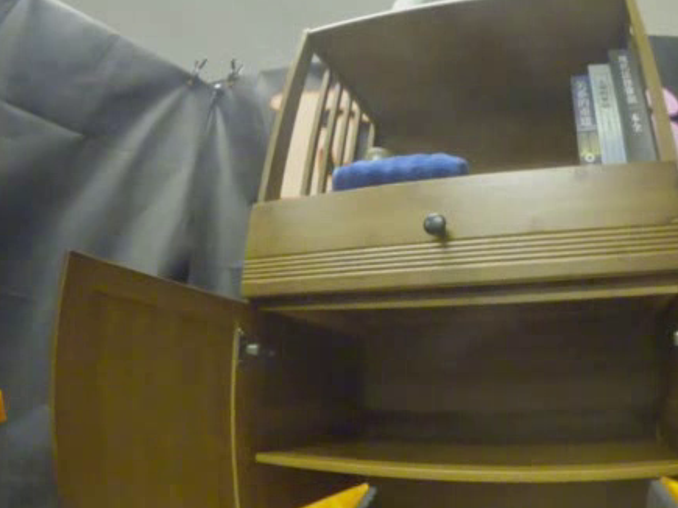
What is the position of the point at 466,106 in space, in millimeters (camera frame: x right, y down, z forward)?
(261, -369, 1027)

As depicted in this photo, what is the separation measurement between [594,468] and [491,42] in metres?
0.830

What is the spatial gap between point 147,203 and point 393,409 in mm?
694

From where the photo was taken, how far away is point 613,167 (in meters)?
0.493

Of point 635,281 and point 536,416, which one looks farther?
point 536,416

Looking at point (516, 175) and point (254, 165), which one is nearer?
point (516, 175)

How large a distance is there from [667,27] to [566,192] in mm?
2445

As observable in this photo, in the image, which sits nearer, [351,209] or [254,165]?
[351,209]

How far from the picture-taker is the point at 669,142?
491mm

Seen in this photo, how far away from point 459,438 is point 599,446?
25.6 centimetres

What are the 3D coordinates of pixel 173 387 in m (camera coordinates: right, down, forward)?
(-0.190, 0.155, 0.512)

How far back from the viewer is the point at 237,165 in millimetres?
1256

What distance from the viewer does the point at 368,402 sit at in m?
0.888

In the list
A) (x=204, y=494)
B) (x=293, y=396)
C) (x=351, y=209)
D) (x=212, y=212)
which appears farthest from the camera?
(x=212, y=212)

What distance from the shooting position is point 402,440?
760 mm

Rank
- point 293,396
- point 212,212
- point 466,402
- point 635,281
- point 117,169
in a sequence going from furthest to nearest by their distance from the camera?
point 212,212
point 117,169
point 466,402
point 293,396
point 635,281

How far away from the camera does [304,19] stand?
239.4cm

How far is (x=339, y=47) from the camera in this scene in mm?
937

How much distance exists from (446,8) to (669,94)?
551mm

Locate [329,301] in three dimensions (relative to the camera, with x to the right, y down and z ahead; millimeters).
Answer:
(-12, 63, 598)

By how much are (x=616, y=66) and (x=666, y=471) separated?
67.4 cm

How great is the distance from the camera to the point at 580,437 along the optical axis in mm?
714

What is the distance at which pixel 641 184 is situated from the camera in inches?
18.44
